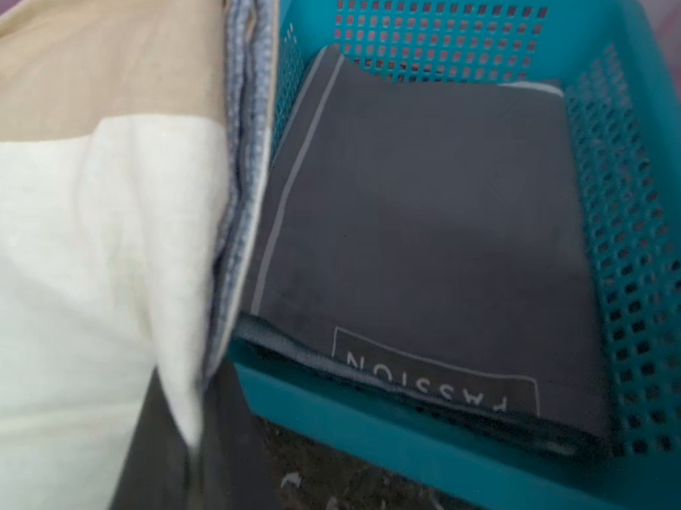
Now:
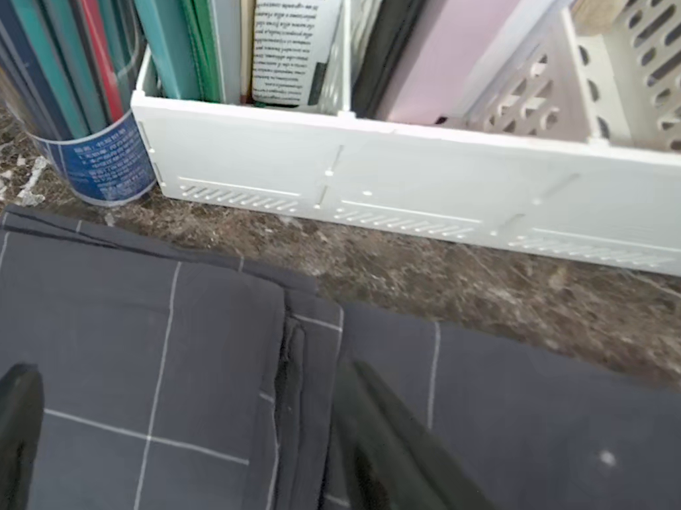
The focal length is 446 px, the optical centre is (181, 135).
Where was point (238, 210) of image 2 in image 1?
out of view
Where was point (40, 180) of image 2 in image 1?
out of view
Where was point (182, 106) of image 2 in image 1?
out of view
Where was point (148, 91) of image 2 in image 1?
out of view
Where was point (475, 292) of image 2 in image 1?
out of view
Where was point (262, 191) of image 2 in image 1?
out of view
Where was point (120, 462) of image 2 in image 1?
out of view
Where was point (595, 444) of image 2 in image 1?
out of view
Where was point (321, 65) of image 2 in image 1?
out of view
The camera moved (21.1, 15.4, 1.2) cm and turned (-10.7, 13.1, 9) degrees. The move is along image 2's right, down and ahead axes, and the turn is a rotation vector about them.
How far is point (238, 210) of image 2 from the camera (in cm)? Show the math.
Same point in image 1: out of view, so can't triangulate
Depth ≈ 24.8 cm
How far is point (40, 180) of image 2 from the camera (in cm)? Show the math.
Same point in image 1: out of view, so can't triangulate
Depth ≈ 27.0 cm
